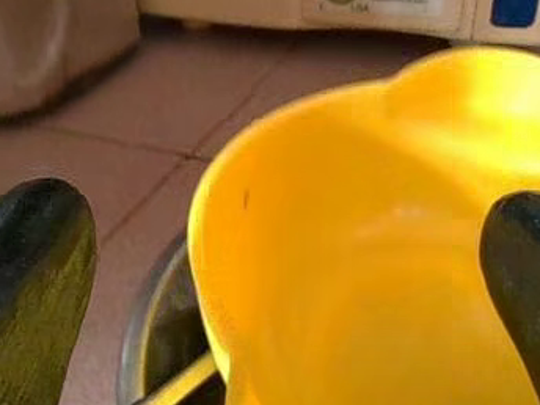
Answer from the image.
### Between the point at column 506, row 239 and the point at column 94, row 145, how far is it in cm? Roughly is fine.
Close to 21 centimeters.

### What's the distance between the point at column 167, row 371 and the point at column 360, row 156 in cm? Roughly is fine.
About 8 centimeters apart.

### Determine whether the point at column 388, row 358 is positioned at a distance of less than 30 centimeters from the camera. Return a boolean.
true

